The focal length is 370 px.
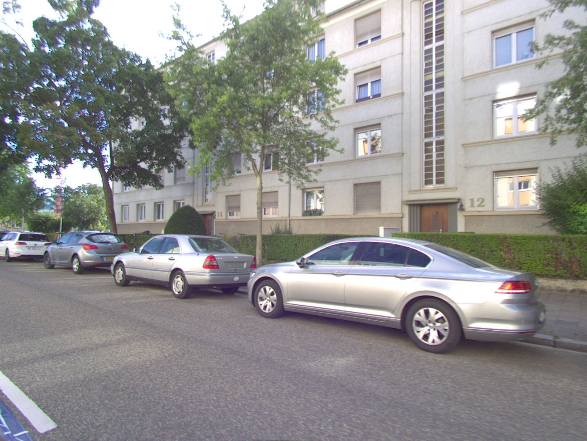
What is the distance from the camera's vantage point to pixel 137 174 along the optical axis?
24580 millimetres

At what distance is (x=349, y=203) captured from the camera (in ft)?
66.8

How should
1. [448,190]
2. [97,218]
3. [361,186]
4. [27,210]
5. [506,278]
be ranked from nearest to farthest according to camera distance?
[506,278], [448,190], [361,186], [27,210], [97,218]

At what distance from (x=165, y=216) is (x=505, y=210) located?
2582cm

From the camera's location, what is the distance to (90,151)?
68.8 feet

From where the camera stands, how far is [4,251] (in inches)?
671

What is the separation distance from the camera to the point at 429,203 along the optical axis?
58.0 feet

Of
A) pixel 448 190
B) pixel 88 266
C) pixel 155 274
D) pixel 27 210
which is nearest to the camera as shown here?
pixel 155 274

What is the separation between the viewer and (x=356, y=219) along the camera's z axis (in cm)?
2002

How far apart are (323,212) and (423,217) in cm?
606

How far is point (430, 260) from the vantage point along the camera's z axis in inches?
194

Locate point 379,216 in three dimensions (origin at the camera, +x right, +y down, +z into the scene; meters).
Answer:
(4.52, -0.21, 19.50)

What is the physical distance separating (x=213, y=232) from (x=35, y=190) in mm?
19129

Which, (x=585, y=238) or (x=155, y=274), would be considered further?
(x=585, y=238)

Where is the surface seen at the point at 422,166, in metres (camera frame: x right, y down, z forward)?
(6.36, -2.61, 18.34)

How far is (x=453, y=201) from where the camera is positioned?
17.1 metres

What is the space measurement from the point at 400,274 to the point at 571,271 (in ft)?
20.8

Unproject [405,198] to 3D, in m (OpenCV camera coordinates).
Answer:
(5.59, -1.08, 18.56)

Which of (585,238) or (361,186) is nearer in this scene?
(585,238)

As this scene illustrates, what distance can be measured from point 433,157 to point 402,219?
4199mm

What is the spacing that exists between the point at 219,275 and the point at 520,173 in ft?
45.2

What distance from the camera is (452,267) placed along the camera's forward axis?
4.68m

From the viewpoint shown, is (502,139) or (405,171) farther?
(405,171)
